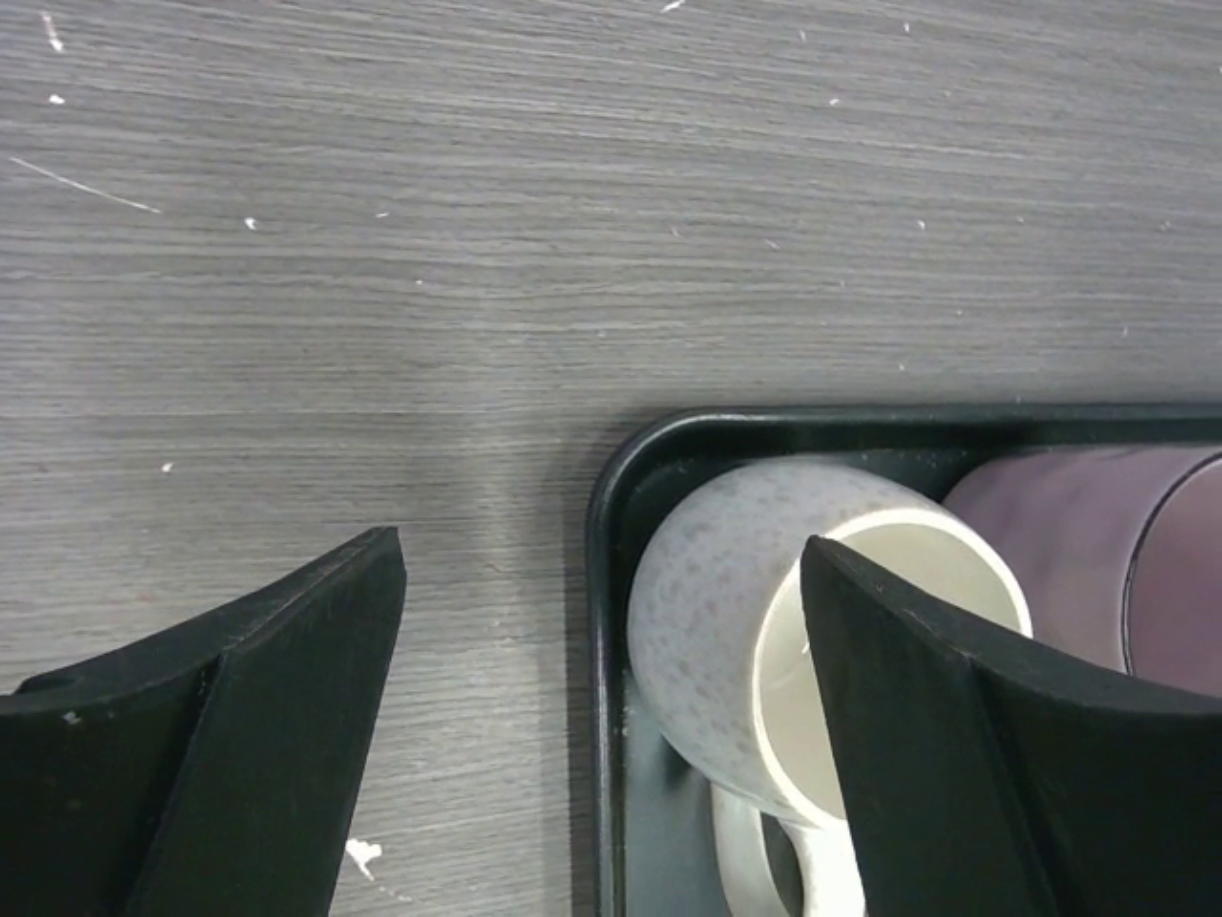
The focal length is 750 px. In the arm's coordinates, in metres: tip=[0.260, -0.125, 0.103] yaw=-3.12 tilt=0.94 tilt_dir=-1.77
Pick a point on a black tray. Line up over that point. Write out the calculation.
Black tray: pixel (652, 807)
Spot straight below the gripper: (524, 520)
Error right in the image ≈ 0.044 m
Error up in the image ≈ -0.096 m
Image right, in the arm's axes = (cos(yaw), sin(yaw)) = (cos(-3.12), sin(-3.12)) = (-1.000, -0.022)
Image up, in the arm's axes = (-sin(yaw), cos(yaw)) = (0.022, -1.000)
Move = error right * image right + error up * image up = 0.044 * (-1.000, -0.022) + (-0.096) * (0.022, -1.000) = (-0.046, 0.095) m
New position = tip + move = (0.260, -0.125) + (-0.046, 0.095) = (0.214, -0.030) m
Distance to move = sqrt((-0.046)^2 + 0.095^2) = 0.106 m
Already lined up (within 0.02 m)? 0.106 >= 0.02, so no
